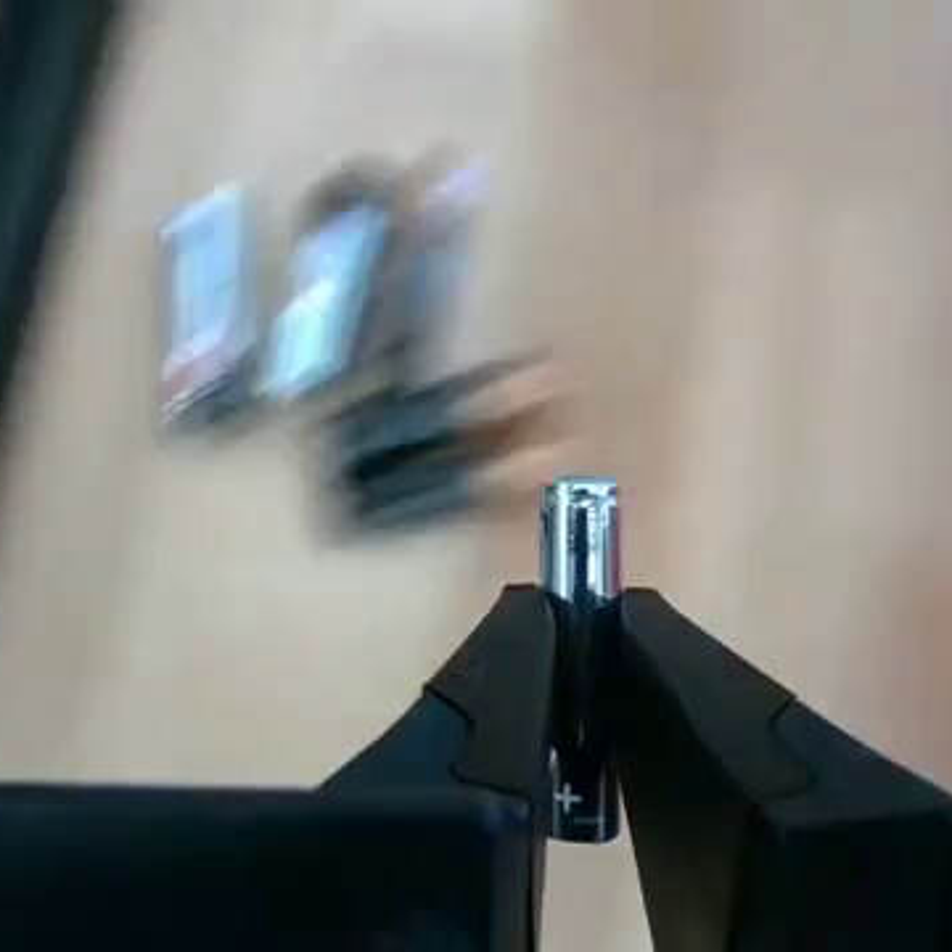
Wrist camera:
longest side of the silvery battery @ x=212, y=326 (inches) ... 1.9
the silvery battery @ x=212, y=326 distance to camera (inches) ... 7.1
